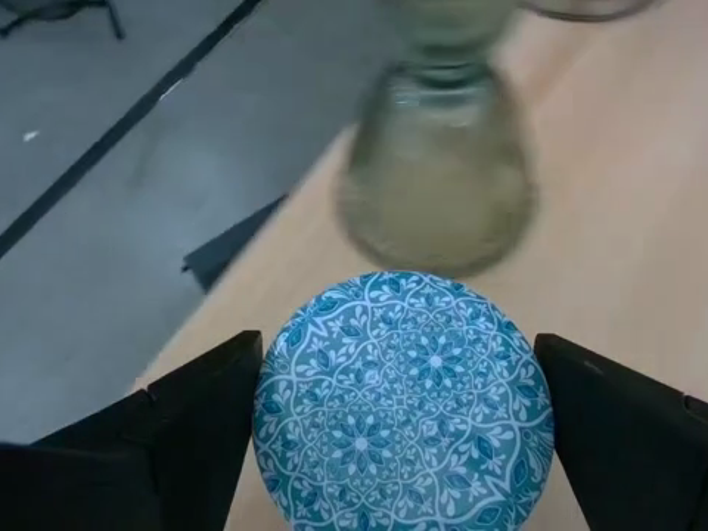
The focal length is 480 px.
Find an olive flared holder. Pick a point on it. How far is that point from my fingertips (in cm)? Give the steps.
Where the fingertips would meet: at (396, 354), depth ≈ 11.0 cm
Olive flared holder: at (437, 162), depth ≈ 13.0 cm
Forward = object depth − fingertip depth = 13.0 − 11.0 = 2.0 cm
Right of the fingertips ≈ 1.3 cm
Down from the fingertips ≈ -4.8 cm
Distance = √(forward² + right² + down²) = √(2.0² + 1.3² + (-4.8)²) = 5.4 cm
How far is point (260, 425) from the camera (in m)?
0.10
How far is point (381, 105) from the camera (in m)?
0.13
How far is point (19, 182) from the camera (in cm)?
150.5
